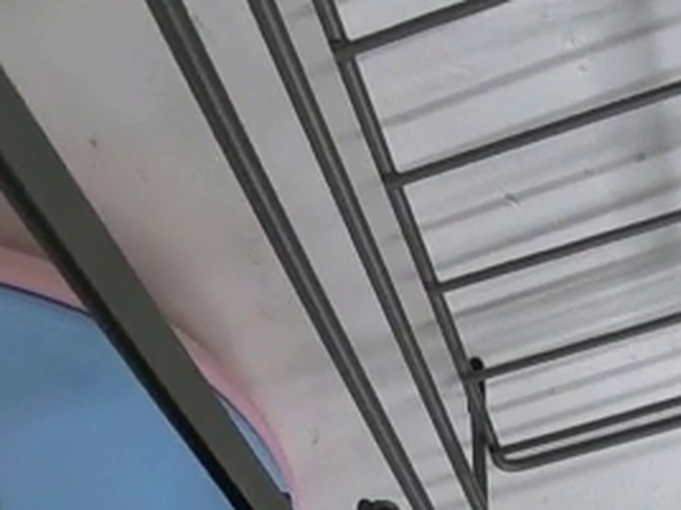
Estimate how far from the lens the point at (405, 353) is. No need to be exact.
25 cm
closer to camera: the point at (77, 67) or the point at (181, 320)?
The point at (77, 67)
Give me the range from the camera to the point at (618, 326). No need to be exact.
26 cm
distance from camera to the point at (133, 249)? No need to be exact.
23 cm
What is the distance between the point at (618, 326) and the point at (77, 67), measured point to point? No need to be exact.
15 cm
Give me the depth of the point at (186, 26). No need to be exact.
19 cm
What distance is the point at (191, 242) from the camera at? No need to be exact.
23 cm
